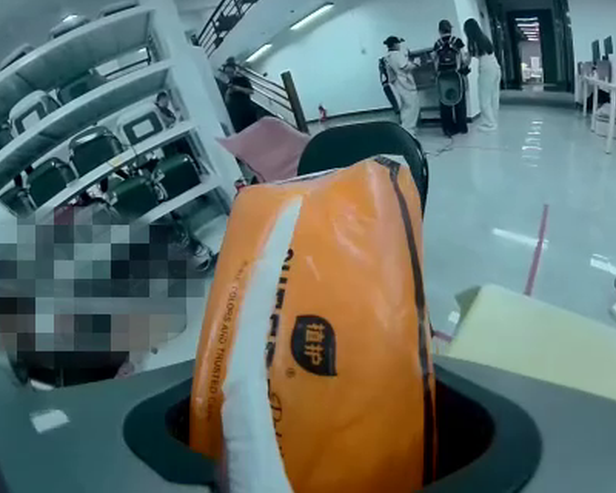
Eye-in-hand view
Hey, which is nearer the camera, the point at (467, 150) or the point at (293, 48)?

The point at (467, 150).

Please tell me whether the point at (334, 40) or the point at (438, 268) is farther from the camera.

The point at (334, 40).

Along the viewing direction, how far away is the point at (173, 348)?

Approximately 1.23 metres.

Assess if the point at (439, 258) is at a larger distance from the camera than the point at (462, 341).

Yes.

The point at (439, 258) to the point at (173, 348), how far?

Approximately 1.59 metres.

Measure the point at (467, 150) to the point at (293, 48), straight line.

Approximately 4.74 metres.

